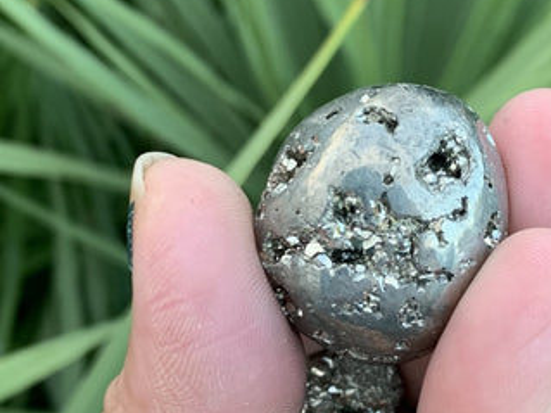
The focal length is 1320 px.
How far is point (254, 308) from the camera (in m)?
0.160
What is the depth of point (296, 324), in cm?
16.4
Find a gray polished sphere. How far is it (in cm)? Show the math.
Location: (380, 220)
Endpoints: (329, 344), (432, 88)
Span in pixels = √((432 − 329)² + (344 − 88)²) = 276 px
Actual span ≈ 3.3 cm
Distance from the camera = focal length × actual span / span in pixels = 1320 × 3.3 / 276 = 15.8 cm
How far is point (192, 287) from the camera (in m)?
0.156
